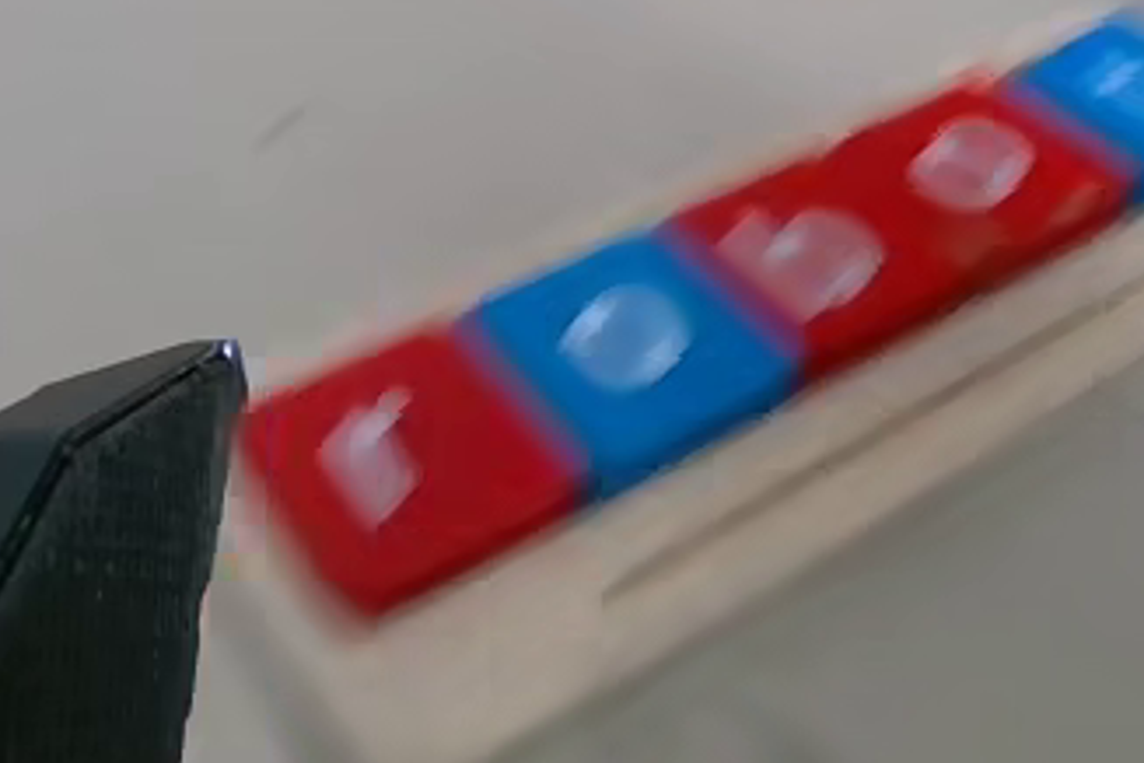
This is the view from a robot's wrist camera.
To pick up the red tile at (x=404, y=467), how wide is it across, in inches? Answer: About 1.2 inches
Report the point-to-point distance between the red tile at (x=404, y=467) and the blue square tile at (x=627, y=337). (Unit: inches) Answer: About 1.3 inches
